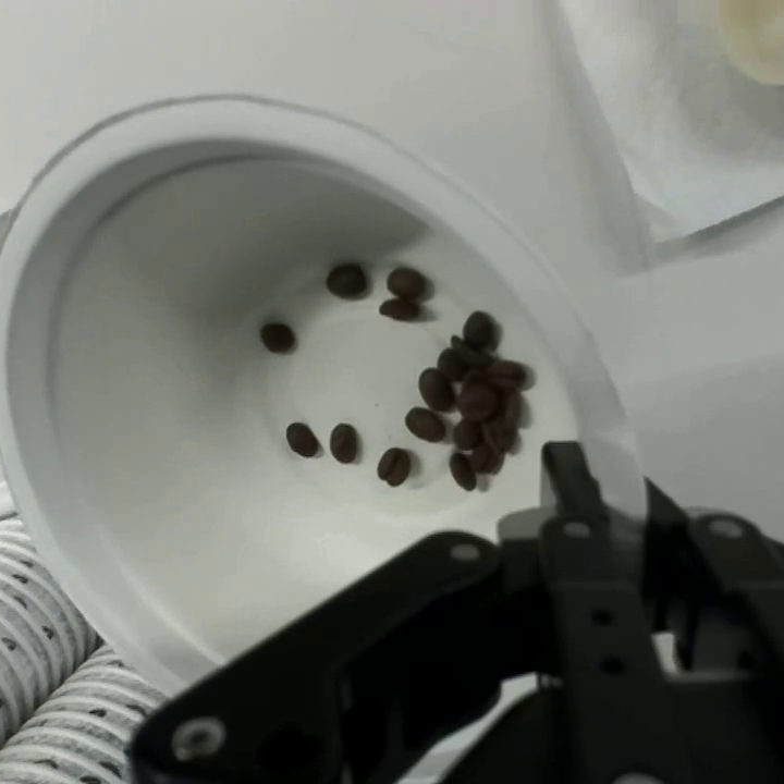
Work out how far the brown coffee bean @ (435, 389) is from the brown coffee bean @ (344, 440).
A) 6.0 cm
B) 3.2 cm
B
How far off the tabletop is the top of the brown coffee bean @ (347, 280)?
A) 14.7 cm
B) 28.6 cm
A
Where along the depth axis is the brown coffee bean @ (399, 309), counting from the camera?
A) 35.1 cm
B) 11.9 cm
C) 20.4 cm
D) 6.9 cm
C
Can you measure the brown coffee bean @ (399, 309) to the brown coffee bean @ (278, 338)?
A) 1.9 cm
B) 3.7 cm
B
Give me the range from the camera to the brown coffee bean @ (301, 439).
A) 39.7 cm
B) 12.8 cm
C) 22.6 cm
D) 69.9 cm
C
